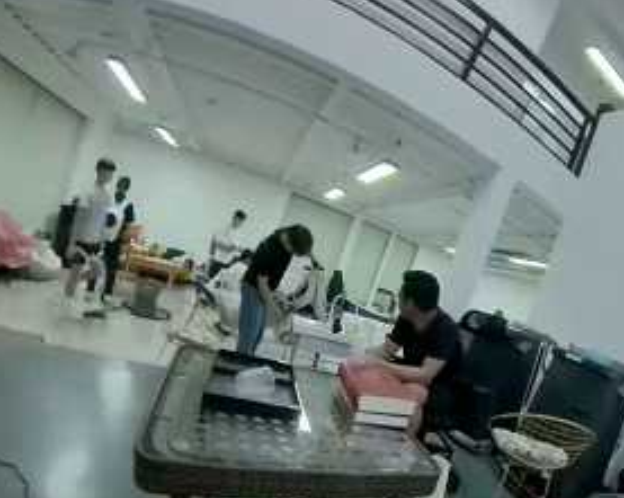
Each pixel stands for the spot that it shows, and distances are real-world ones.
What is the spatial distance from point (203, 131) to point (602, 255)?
19.199ft

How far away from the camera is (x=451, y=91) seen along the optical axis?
2687 mm

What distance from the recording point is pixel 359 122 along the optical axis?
3.904 m

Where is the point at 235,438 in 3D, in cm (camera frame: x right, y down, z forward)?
(-17.3, 35.0, 63.2)

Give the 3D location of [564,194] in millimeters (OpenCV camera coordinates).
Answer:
(2379, -726, 2895)

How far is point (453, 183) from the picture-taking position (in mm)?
4364

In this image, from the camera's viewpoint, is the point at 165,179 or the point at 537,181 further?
the point at 165,179

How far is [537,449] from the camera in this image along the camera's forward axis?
1.140 m

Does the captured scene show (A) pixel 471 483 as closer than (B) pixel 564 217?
Yes

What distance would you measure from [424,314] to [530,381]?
1338mm

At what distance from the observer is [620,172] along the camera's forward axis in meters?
2.481

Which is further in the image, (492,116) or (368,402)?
(492,116)

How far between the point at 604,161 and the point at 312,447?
379.3 cm

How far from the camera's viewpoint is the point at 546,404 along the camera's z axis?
156.3 centimetres

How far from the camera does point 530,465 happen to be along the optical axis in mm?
1042

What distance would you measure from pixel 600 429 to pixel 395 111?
3231mm

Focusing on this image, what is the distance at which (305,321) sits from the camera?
292.2 cm

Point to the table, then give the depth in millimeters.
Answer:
[275, 451], 604 millimeters
